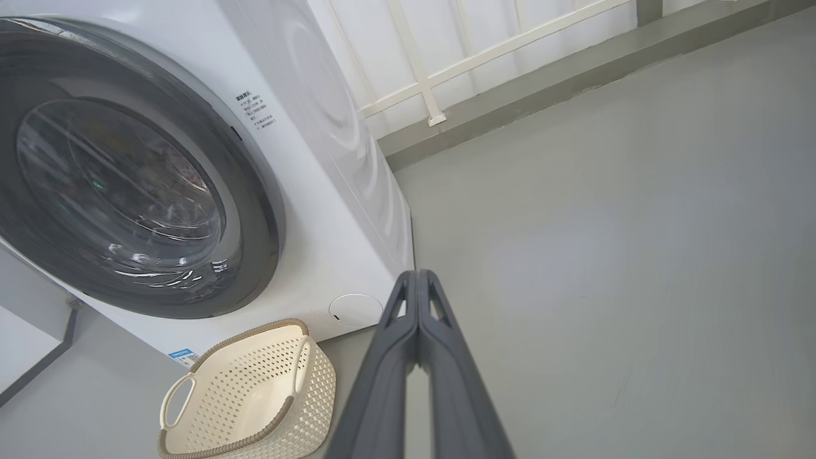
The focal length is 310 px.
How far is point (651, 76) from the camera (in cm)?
103.5
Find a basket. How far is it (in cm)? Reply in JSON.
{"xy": [259, 405], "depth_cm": 65.6}
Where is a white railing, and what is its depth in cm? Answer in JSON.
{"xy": [533, 34], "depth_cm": 112.1}
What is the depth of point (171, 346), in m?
0.677
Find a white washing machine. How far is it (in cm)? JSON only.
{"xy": [143, 139], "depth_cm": 44.5}
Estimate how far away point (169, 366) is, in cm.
88.9
